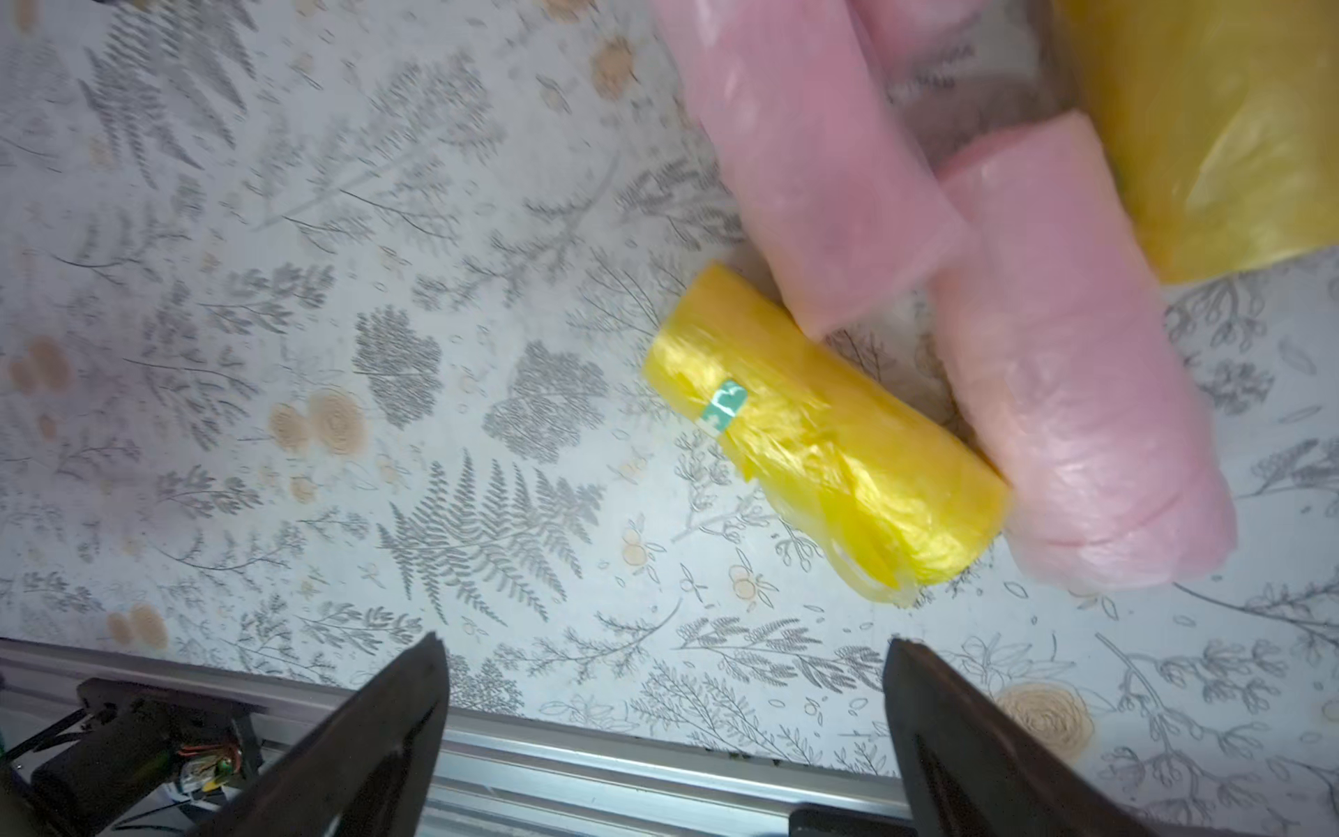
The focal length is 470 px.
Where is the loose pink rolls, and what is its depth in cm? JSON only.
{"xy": [1071, 436], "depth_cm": 14.5}
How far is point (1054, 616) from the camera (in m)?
0.203
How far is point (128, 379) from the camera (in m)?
0.324
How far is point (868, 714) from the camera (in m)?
0.235
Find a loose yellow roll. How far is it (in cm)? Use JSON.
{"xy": [833, 449], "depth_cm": 16.4}
